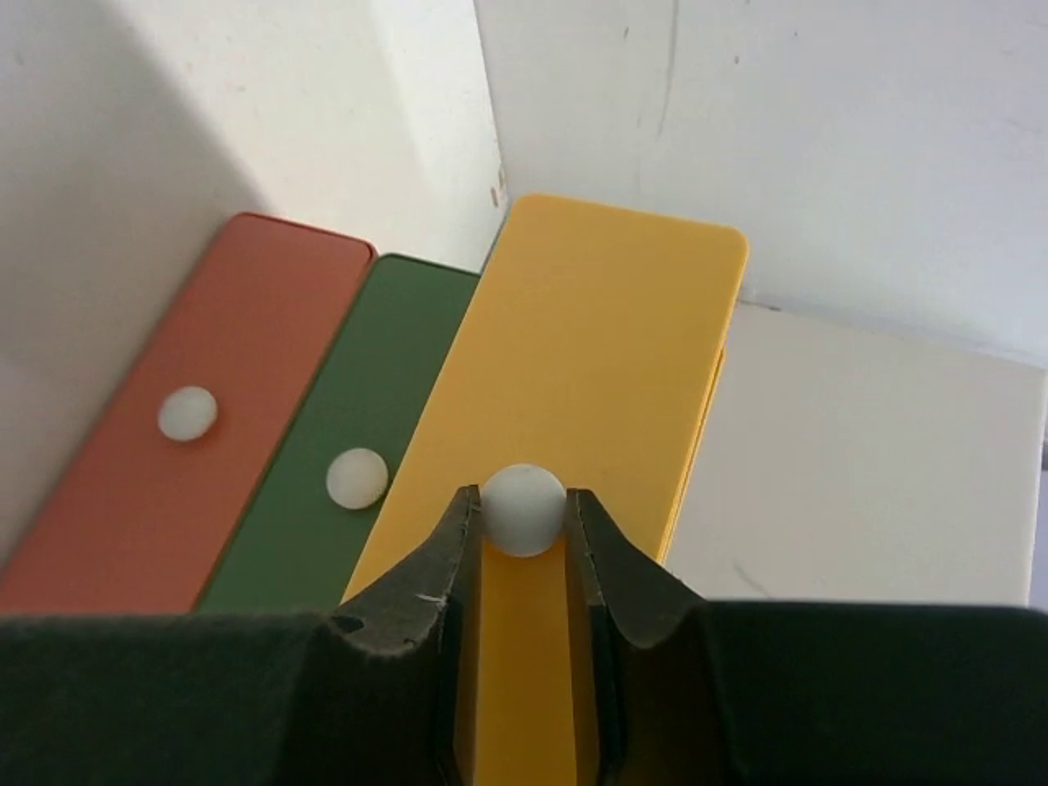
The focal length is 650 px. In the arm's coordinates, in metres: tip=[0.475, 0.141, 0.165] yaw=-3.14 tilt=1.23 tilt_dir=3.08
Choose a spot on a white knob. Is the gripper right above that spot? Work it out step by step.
White knob: at (187, 416)
Going straight down, the gripper lands: left of the picture
Error right in the picture ≈ 0.022 m
Error up in the picture ≈ -0.059 m
Picture right, in the arm's axes = (cos(yaw), sin(yaw)) = (cos(-3.14), sin(-3.14)) = (-1.000, -0.002)
Picture up, in the arm's axes = (-sin(yaw), cos(yaw)) = (0.002, -1.000)
Move = error right × picture right + error up × picture up = 0.022 × (-1.000, -0.002) + (-0.059) × (0.002, -1.000) = (-0.022, 0.059) m
New position = tip + move = (0.475, 0.141) + (-0.022, 0.059) = (0.453, 0.200) m
Length of the move = √((-0.022)² + 0.059²) = 0.063 m
Lined up (within 0.02 m)? 0.063 ≥ 0.02, so no
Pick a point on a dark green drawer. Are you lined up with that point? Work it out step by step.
Dark green drawer: at (292, 555)
Going straight down, the gripper lands: left of the picture
Error right in the picture ≈ -0.007 m (measured in the arm's xy plane; from this camera angle, the point appears right of the landing spot)
Error up in the picture ≈ -0.077 m
Picture right, in the arm's axes = (cos(yaw), sin(yaw)) = (cos(-3.14), sin(-3.14)) = (-1.000, -0.002)
Picture up, in the arm's axes = (-sin(yaw), cos(yaw)) = (0.002, -1.000)
Move = error right × picture right + error up × picture up = -0.007 × (-1.000, -0.002) + (-0.077) × (0.002, -1.000) = (0.007, 0.077) m
New position = tip + move = (0.475, 0.141) + (0.007, 0.077) = (0.482, 0.218) m
Length of the move = √(0.007² + 0.077²) = 0.077 m
Lined up (within 0.02 m)? 0.077 ≥ 0.02, so no
